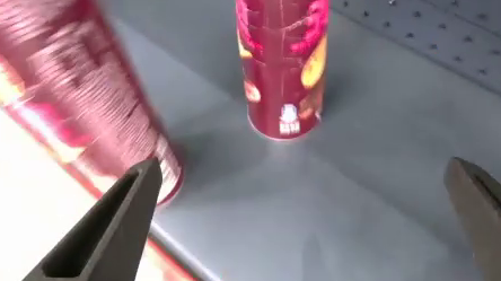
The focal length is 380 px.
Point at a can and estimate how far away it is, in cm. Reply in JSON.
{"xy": [22, 31], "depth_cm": 14.7}
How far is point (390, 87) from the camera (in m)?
0.361
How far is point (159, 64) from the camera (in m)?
0.389
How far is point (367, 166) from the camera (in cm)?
32.5
